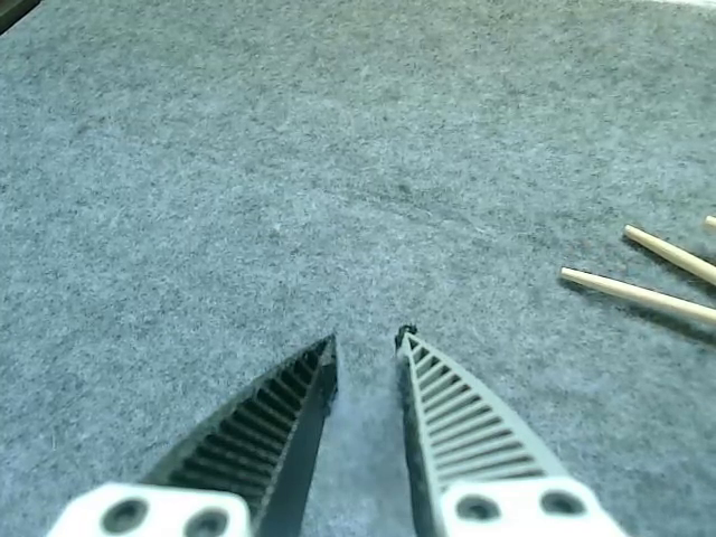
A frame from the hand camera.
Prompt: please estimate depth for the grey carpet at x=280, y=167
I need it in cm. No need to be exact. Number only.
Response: 26

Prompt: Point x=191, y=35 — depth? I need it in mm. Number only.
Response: 342

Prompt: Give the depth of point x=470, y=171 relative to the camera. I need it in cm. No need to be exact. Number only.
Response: 23

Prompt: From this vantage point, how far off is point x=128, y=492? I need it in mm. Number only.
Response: 77

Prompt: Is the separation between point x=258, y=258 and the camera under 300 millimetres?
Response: yes

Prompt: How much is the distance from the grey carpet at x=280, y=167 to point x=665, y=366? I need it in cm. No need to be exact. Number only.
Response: 19

